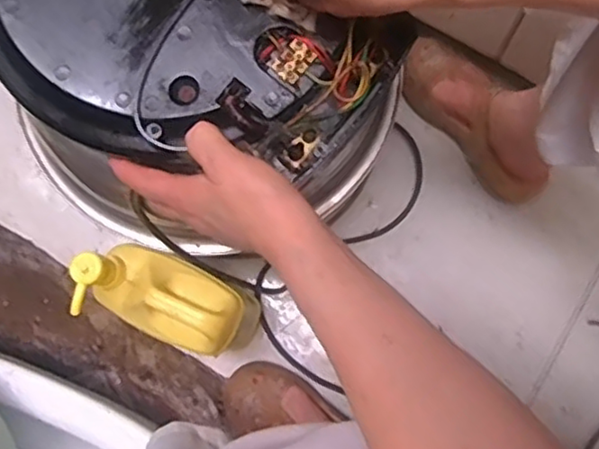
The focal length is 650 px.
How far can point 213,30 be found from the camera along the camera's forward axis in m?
0.45

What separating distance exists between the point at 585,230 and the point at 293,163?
50.6cm

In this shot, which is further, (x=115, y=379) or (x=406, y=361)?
(x=115, y=379)

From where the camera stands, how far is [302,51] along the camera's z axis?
439 mm

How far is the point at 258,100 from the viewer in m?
0.44

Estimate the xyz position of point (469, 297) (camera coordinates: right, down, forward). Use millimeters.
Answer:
(212, 89, 811)

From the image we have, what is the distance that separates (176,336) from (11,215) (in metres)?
0.37

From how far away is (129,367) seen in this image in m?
0.84

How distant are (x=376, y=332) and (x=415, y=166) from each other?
504 millimetres

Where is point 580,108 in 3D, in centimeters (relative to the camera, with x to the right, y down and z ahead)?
(20.6, -8.6, 46.3)

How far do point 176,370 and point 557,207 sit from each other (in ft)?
1.69

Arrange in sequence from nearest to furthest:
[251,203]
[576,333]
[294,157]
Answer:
[251,203] → [294,157] → [576,333]

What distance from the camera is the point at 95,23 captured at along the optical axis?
44.2 centimetres

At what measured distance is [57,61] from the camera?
1.442 feet

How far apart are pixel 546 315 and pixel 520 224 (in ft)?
0.38

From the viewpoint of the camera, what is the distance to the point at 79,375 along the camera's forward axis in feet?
2.71

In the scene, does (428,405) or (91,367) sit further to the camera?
(91,367)

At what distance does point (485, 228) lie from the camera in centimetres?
81.9

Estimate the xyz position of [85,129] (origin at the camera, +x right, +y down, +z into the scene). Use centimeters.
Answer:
(-14.7, -6.7, 45.3)

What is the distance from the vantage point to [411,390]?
1.120ft

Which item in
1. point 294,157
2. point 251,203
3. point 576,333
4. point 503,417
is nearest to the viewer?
point 503,417

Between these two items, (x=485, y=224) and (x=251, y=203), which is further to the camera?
(x=485, y=224)

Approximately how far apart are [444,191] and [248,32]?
1.486ft
